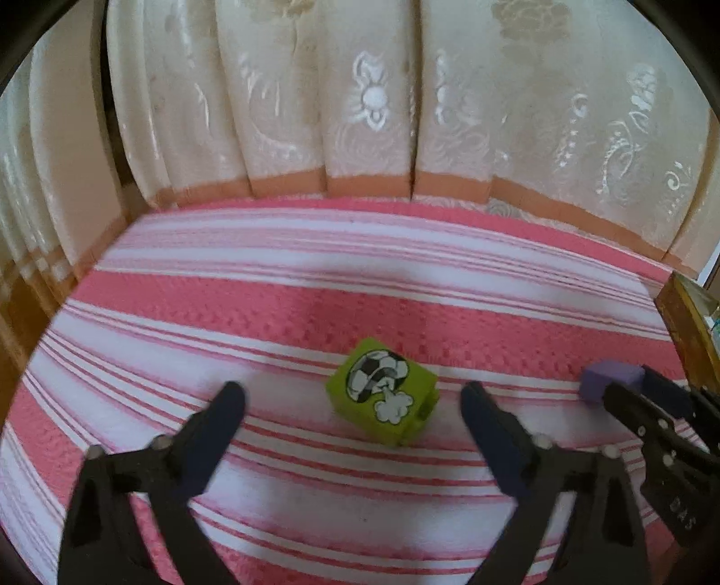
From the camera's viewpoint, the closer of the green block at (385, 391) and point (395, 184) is the green block at (385, 391).
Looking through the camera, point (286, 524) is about ninety-three millimetres away.
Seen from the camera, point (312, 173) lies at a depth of two hundred eighty-four millimetres.
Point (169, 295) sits one hundred ninety-four millimetres from the camera.
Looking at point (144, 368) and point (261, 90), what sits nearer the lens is point (144, 368).
